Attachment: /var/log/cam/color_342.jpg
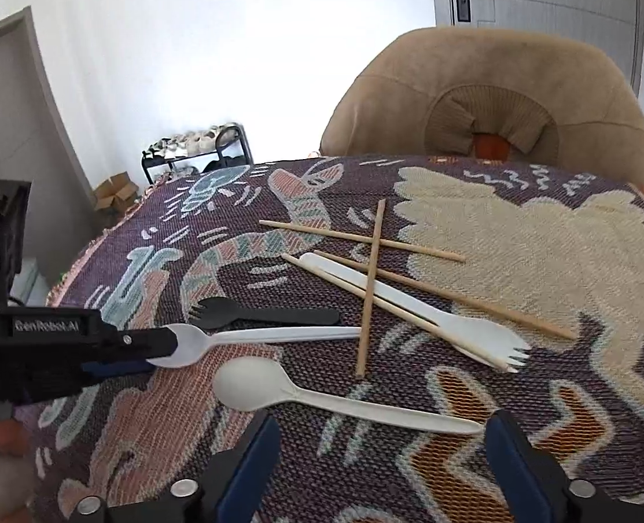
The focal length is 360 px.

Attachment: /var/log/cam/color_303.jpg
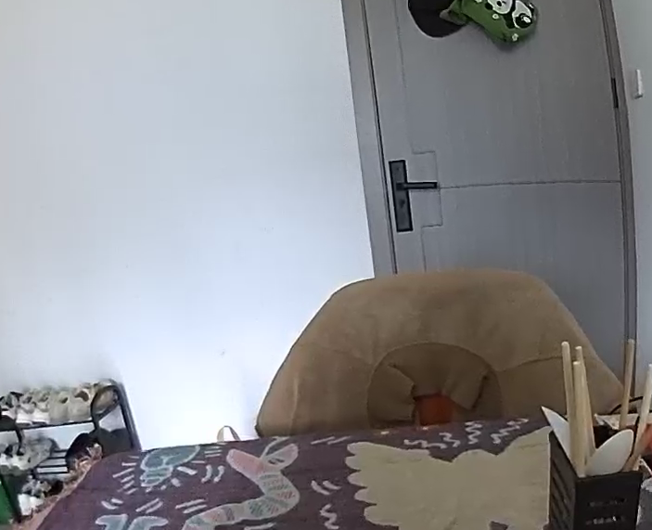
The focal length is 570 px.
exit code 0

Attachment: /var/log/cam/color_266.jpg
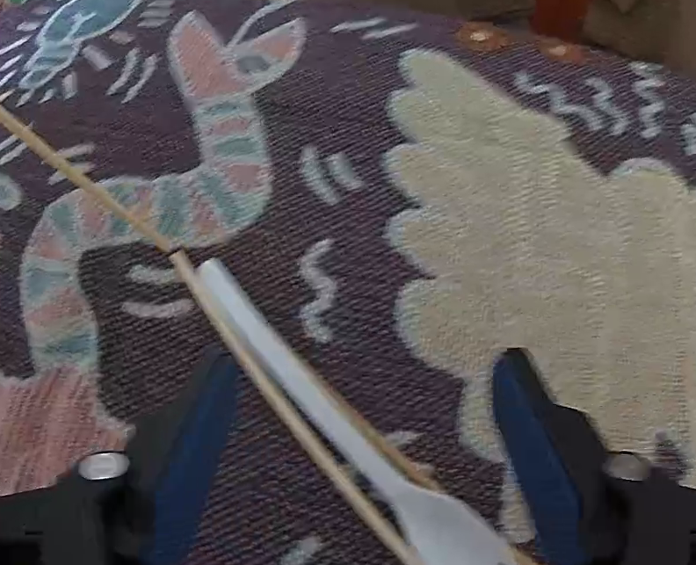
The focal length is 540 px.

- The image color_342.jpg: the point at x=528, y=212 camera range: 27.0 cm
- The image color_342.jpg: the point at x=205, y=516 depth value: 6.7 cm
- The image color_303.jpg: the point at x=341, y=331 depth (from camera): 90.9 cm
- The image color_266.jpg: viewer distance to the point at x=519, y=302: 22.1 cm
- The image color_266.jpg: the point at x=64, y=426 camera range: 20.2 cm
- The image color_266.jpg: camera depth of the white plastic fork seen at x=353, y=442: 19.7 cm
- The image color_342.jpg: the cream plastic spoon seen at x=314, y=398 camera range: 17.8 cm
